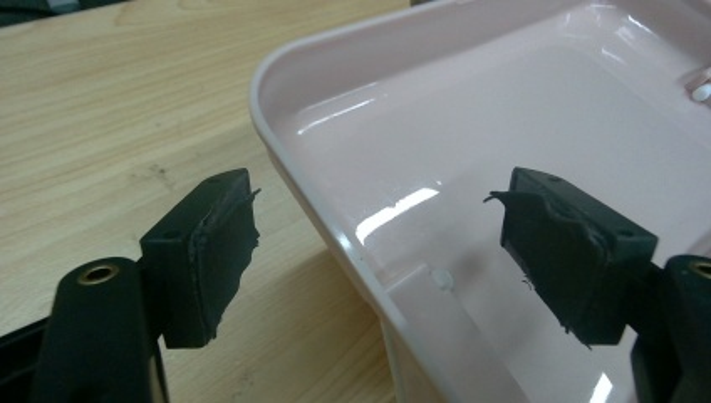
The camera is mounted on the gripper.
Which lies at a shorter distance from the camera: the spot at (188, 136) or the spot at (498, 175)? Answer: spot at (498, 175)
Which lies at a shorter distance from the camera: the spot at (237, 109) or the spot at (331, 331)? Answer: spot at (331, 331)
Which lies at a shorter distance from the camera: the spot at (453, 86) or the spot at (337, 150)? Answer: spot at (337, 150)
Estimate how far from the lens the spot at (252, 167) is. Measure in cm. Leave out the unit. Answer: 21
